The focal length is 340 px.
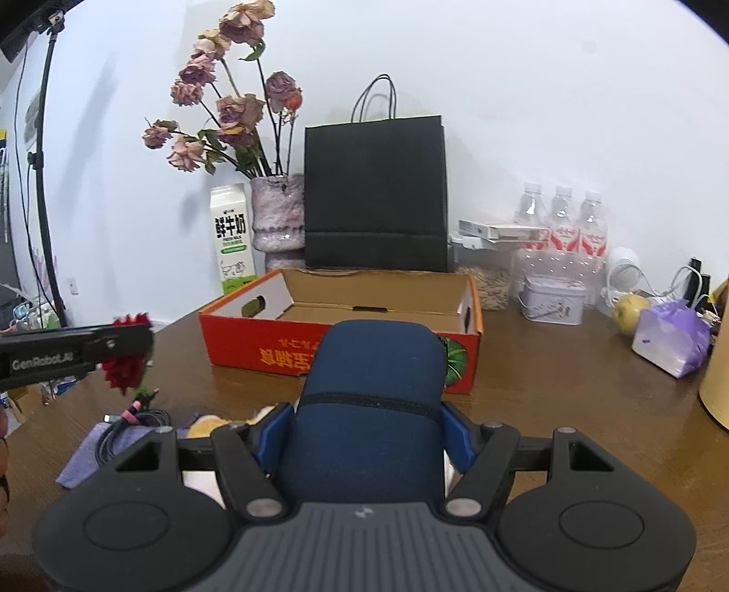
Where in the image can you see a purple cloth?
[82,456]

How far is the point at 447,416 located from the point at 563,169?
61.0 centimetres

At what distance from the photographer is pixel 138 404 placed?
0.285 metres

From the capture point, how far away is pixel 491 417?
0.297 metres

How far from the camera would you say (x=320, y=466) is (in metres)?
0.107

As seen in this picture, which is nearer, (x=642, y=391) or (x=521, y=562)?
(x=521, y=562)

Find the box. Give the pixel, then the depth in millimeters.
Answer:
(237, 337), 373 millimeters

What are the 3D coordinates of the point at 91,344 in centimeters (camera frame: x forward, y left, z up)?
(12.0, 12.9, -0.8)

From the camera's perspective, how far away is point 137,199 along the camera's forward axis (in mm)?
826

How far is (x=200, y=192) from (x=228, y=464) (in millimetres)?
879

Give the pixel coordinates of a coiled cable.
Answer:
[132, 421]

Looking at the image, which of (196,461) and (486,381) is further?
(486,381)

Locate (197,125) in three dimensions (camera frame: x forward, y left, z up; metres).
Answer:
(0.680, 0.437, 0.524)

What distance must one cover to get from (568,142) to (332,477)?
672 millimetres

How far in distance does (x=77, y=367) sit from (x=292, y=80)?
52.2 centimetres

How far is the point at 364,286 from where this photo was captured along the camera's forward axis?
549 millimetres

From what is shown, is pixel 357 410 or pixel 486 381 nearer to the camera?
pixel 357 410

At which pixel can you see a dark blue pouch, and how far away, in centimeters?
(372, 401), 12.5 centimeters

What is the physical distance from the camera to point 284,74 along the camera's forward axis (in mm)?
423

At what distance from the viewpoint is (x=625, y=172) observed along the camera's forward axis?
458 mm

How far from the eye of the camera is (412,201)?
20.31 inches
